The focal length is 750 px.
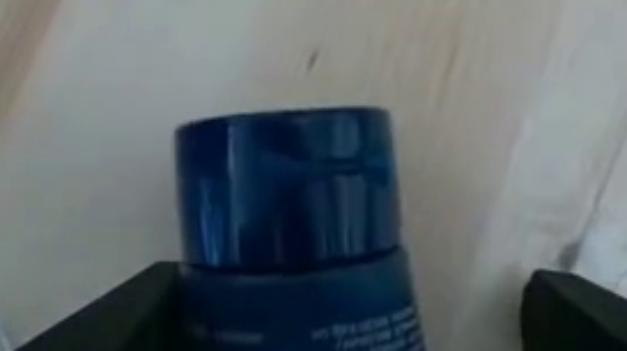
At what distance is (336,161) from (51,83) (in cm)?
5.3

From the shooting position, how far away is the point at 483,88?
112 millimetres

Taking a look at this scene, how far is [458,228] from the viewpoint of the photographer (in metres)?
0.109

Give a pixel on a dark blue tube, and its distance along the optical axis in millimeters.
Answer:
(295, 326), 86 millimeters

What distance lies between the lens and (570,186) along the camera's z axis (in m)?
0.109

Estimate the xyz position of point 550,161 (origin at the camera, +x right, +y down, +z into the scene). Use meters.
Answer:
(0.034, -0.002, 0.110)

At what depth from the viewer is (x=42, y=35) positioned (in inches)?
4.59

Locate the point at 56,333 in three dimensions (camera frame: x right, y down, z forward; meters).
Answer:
(-0.028, 0.017, 0.079)

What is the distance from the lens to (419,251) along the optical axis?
0.358 ft

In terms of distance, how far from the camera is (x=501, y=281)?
108mm

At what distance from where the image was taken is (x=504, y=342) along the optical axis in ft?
0.350

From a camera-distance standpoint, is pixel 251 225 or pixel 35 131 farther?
pixel 35 131

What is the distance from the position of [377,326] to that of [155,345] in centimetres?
2.6

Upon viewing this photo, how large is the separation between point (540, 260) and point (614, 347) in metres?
0.027

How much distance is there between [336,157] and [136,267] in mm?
39

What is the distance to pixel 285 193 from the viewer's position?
0.288 ft

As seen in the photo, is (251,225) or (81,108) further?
(81,108)
